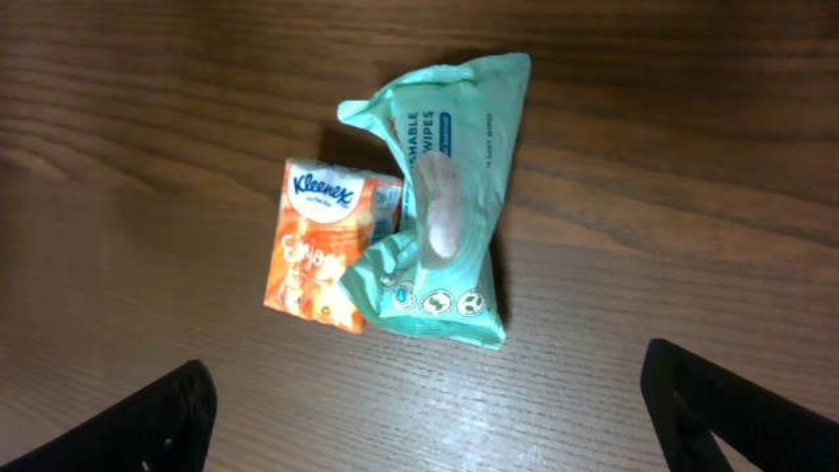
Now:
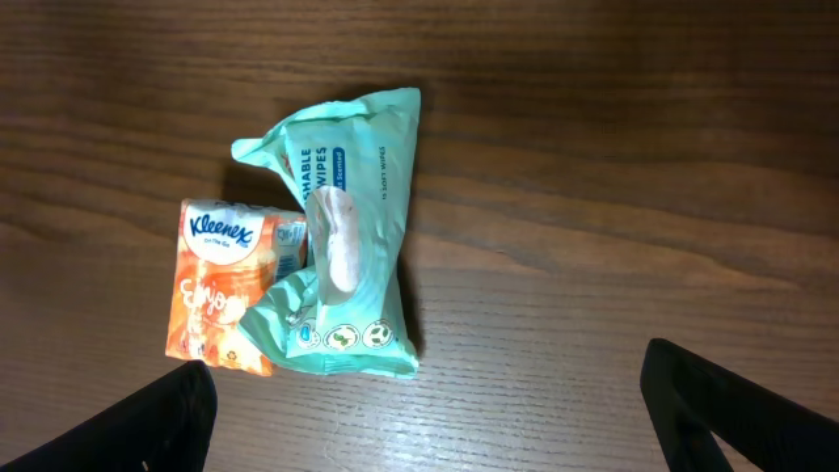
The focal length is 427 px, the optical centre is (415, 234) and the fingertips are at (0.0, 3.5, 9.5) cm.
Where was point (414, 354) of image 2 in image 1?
[501, 326]
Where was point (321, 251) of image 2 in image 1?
[422, 216]
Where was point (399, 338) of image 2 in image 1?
[490, 309]
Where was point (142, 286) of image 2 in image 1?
[243, 239]
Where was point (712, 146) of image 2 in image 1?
out of view
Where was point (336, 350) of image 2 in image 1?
[429, 314]
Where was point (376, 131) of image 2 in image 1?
[484, 97]
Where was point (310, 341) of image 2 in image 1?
[406, 303]
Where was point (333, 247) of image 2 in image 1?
[434, 212]
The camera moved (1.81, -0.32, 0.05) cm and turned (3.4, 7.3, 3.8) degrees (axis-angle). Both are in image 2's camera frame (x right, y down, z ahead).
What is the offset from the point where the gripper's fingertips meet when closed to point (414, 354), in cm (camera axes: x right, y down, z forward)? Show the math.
Match in image 1: (501, 326)
Lens distortion: small
With the camera's turn undone = (501, 326) rotated by (-3.4, -7.3, -3.8) degrees = (453, 347)
Disparity in x = 453 − 414 = 39 px
Pixels from centre = 453 − 415 = 38 px
Depth = (focal length × move right − pixels from centre × move ahead) ÷ disparity = (427 × 1.81 − 38 × 0.05) ÷ 39 = (772.87 − 1.9) ÷ 39 = 770.97 ÷ 39 = 19.8 cm
Right of the camera = (x − centre x) × depth ÷ focal length = (414 − 415) × 19.8 ÷ 427 = 0.0 cm
Down from the camera = (y − centre y) × depth ÷ focal length = (354 − 234) × 19.8 ÷ 427 = 5.6 cm
Offset = (right, down, depth) − fingertips = (0.0, 5.6, 19.8) − (0.0, 3.5, 9.5) = (0.0, 2.1, 10.3) cm
Between the fingers? no
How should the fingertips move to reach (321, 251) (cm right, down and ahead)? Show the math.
Match in image 1: (422, 216)
Lens distortion: small
With the camera's turn undone = (422, 216) rotated by (-3.4, -7.3, -3.8) degrees = (367, 243)
Disparity in x = 367 − 321 = 46 px
Pixels from centre = 367 − 415 = -48 px
Depth = (focal length × move right − pixels from centre × move ahead) ÷ disparity = (427 × 1.81 − (-48) × 0.05) ÷ 46 = (772.87 − (-2.4)) ÷ 46 = 775.27 ÷ 46 = 16.9 cm
Right of the camera = (x − centre x) × depth ÷ focal length = (321 − 415) × 16.9 ÷ 427 = -3.7 cm
Down from the camera = (y − centre y) × depth ÷ focal length = (251 − 234) × 16.9 ÷ 427 = 0.7 cm
Offset = (right, down, depth) − fingertips = (-3.7, 0.7, 16.9) − (0.0, 3.5, 9.5) = (-3.7, -2.8, 7.4) cm
Between the fingers? no
